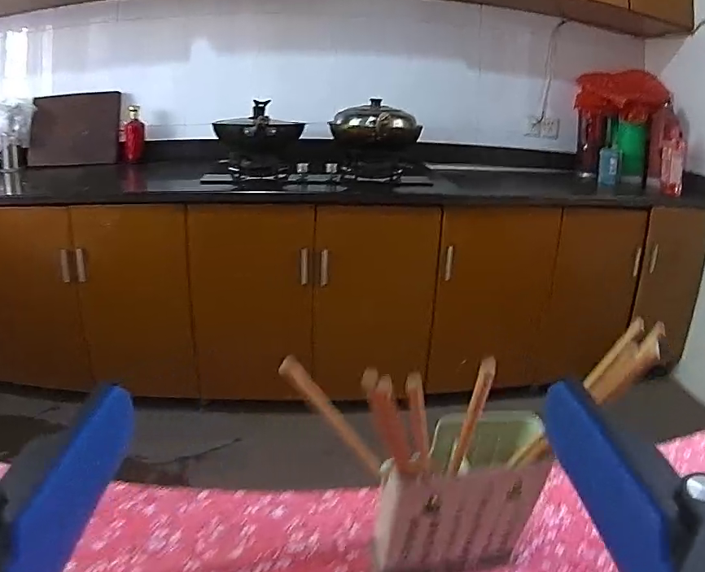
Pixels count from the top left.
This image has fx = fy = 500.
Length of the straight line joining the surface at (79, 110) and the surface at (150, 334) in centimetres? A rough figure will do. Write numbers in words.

One hundred centimetres

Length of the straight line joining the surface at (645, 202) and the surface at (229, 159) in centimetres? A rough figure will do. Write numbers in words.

One hundred fifty-four centimetres

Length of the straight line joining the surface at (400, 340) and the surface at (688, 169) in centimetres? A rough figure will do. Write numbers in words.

One hundred forty-six centimetres

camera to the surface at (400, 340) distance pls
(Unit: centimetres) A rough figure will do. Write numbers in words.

One hundred sixty-four centimetres

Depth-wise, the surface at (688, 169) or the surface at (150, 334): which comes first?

The surface at (150, 334)

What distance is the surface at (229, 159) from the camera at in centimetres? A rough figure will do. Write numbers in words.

One hundred seventy-five centimetres

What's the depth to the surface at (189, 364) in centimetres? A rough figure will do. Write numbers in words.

One hundred fifty-nine centimetres

